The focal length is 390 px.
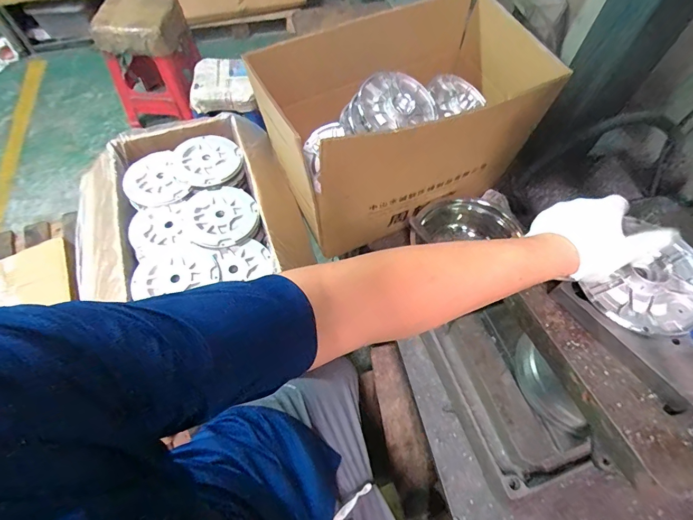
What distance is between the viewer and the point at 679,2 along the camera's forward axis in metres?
0.596

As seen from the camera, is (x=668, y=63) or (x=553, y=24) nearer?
(x=668, y=63)

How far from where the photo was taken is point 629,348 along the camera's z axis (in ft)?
1.237

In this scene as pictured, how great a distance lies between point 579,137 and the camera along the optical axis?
0.777 meters

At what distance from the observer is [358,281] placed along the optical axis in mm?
321

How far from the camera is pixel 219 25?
218.5cm

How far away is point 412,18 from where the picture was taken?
0.745 meters

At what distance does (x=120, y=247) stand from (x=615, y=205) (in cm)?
75.2

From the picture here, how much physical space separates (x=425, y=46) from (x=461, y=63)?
9.2cm

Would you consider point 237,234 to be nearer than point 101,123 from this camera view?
Yes

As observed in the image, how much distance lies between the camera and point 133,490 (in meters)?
0.258

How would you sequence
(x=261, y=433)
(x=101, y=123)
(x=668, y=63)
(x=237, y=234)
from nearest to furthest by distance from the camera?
1. (x=261, y=433)
2. (x=237, y=234)
3. (x=668, y=63)
4. (x=101, y=123)

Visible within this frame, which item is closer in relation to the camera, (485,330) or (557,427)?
(557,427)

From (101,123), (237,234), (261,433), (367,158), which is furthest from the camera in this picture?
(101,123)

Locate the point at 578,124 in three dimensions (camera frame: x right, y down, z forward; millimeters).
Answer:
(459, -267, 767)

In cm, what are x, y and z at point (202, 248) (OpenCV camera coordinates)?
(-25.8, -2.0, 69.4)

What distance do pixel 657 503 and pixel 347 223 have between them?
0.664 meters

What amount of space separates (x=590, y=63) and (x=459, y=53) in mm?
245

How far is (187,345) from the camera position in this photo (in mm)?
257

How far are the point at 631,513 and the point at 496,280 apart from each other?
53.1 cm

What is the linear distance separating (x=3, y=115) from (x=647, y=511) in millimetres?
2804

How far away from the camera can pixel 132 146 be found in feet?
2.680

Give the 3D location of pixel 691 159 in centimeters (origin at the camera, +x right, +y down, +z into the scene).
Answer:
(90.9, -26.4, 102.4)
